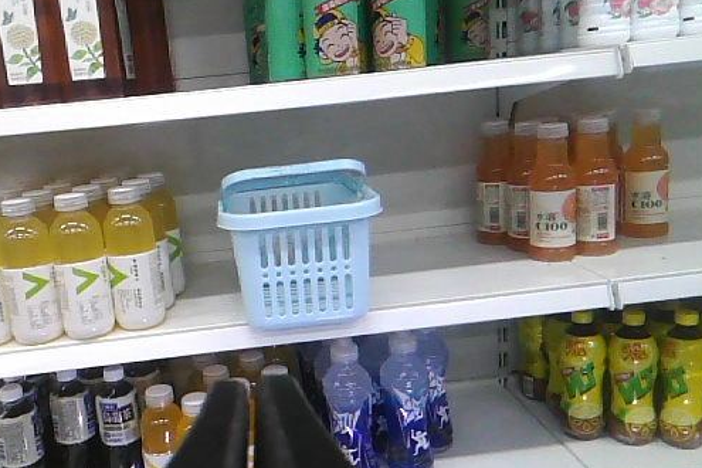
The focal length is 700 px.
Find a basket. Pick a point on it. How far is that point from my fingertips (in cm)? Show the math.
Where the fingertips would meet: at (249, 425), depth ≈ 12.0 cm
Basket: at (308, 273), depth ≈ 83.0 cm
Forward = object depth − fingertip depth = 83.0 − 12.0 = 71.0 cm
Right of the fingertips ≈ 7.1 cm
Down from the fingertips ≈ -0.3 cm
Straight-line distance = √(forward² + right² + down²) = √(71.0² + 7.1² + (-0.3)²) = 71.4 cm
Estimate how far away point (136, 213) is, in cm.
88.5
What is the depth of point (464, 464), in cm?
106.8
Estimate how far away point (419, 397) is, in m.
1.007
